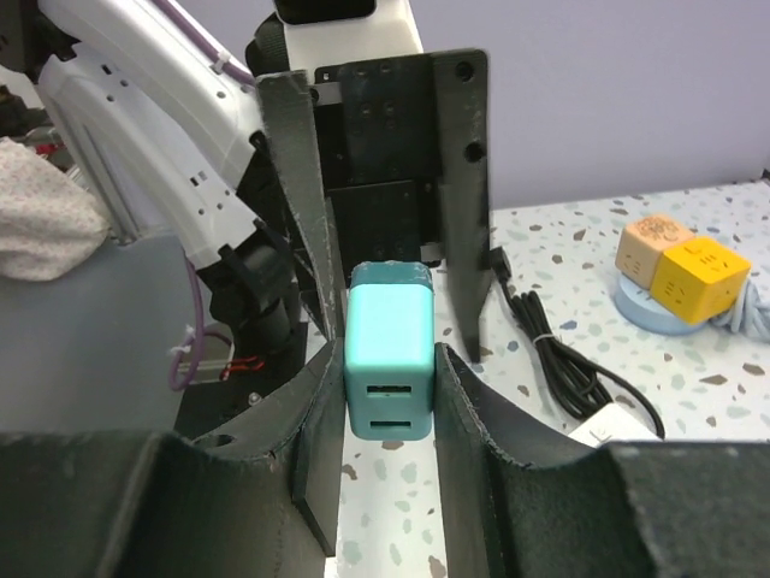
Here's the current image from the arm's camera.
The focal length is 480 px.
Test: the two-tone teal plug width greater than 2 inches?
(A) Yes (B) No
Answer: (B) No
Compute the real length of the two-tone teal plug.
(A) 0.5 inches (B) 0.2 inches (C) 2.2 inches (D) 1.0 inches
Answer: (C) 2.2 inches
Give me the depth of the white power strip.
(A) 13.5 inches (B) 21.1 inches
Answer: (A) 13.5 inches
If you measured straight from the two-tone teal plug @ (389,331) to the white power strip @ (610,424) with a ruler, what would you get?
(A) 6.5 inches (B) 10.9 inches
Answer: (B) 10.9 inches
